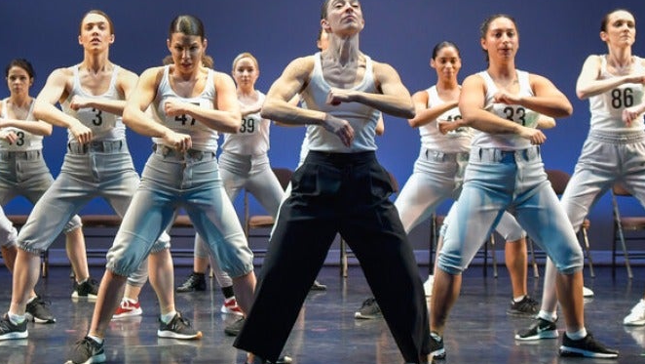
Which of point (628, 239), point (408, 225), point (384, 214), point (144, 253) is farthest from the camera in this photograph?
point (628, 239)

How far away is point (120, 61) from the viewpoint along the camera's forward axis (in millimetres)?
10286

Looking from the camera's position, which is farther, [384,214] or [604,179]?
[604,179]

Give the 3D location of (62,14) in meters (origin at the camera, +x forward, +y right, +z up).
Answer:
(10.24, -2.77, 1.79)

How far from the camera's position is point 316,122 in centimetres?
355

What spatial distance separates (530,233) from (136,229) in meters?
1.85

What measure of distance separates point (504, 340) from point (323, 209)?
2.01 meters

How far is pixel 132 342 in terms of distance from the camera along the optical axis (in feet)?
16.9

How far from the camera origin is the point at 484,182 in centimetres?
448

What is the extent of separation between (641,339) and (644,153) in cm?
102

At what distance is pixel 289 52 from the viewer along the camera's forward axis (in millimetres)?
10292

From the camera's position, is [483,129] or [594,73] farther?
[594,73]

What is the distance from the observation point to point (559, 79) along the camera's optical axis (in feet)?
33.8

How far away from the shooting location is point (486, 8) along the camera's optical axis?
10.3 metres

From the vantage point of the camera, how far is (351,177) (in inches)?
146

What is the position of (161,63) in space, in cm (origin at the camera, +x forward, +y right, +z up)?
(994, -167, 122)

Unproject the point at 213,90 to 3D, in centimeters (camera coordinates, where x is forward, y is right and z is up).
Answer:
(461, -52, 44)

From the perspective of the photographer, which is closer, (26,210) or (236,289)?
(236,289)

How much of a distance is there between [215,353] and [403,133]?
585 cm

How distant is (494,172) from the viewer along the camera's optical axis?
14.7 feet

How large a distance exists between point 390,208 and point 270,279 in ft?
1.78

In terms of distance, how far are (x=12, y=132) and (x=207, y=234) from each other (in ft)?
9.31

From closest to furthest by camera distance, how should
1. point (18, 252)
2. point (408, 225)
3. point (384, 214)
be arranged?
point (384, 214) → point (18, 252) → point (408, 225)
